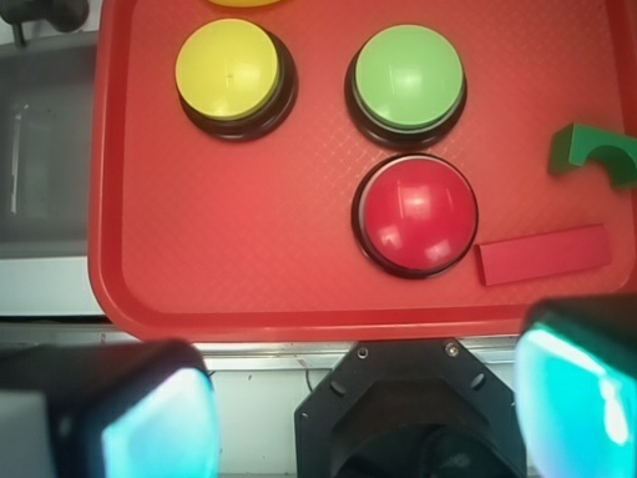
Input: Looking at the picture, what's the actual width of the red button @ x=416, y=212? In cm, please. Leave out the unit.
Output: 8.1
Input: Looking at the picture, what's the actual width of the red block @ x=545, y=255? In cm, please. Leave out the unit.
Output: 3.0
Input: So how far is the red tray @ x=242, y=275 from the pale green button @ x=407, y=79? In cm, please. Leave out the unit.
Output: 17.5
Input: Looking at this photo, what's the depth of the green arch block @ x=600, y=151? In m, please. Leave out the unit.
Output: 0.284
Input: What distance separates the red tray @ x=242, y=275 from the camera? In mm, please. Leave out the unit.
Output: 289
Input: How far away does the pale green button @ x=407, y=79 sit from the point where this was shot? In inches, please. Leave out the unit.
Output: 10.6
